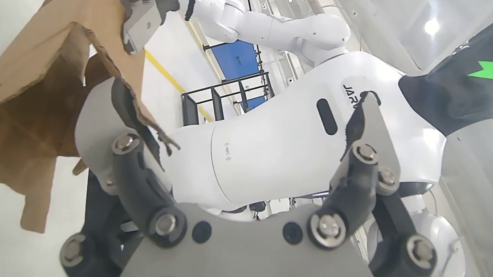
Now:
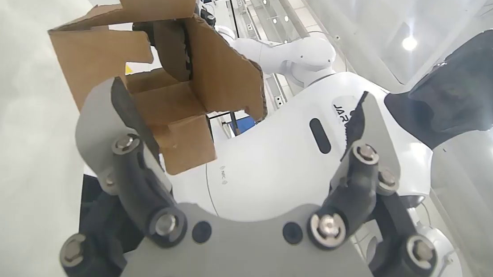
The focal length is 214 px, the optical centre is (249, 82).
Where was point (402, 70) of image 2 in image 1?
[422, 54]
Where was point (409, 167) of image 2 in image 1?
[420, 154]
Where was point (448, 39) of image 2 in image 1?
[474, 24]
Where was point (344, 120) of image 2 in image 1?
[353, 101]
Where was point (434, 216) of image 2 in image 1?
[441, 204]
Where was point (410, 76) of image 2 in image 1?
[430, 61]
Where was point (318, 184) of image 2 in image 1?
[323, 165]
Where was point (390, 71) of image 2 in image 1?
[408, 56]
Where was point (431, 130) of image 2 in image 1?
[447, 116]
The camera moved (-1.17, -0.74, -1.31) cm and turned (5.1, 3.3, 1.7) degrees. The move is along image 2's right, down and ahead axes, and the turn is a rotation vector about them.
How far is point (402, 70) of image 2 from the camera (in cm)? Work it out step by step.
Match in image 1: (422, 54)
Lens distortion: too large to triangulate
Depth ≈ 407.5 cm
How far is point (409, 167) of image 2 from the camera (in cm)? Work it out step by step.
Match in image 1: (420, 154)
Lens distortion: too large to triangulate
Depth ≈ 36.0 cm
